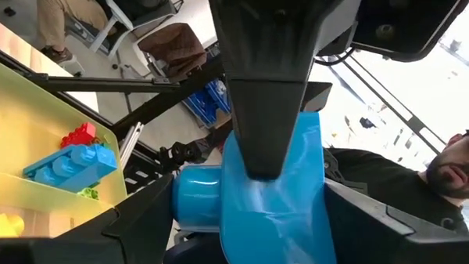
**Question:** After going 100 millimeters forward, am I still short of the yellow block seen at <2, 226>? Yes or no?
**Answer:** yes

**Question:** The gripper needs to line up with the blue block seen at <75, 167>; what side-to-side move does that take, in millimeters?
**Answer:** left by 207

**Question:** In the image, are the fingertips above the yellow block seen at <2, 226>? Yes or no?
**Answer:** yes

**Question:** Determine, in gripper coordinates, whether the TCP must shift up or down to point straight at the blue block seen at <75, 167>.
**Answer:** down

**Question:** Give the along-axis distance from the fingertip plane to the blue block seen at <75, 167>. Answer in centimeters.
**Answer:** 21.2

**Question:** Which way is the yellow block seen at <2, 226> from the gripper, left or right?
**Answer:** left

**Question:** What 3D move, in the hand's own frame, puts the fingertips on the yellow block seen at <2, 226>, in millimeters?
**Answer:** left by 257; down by 130; forward by 137

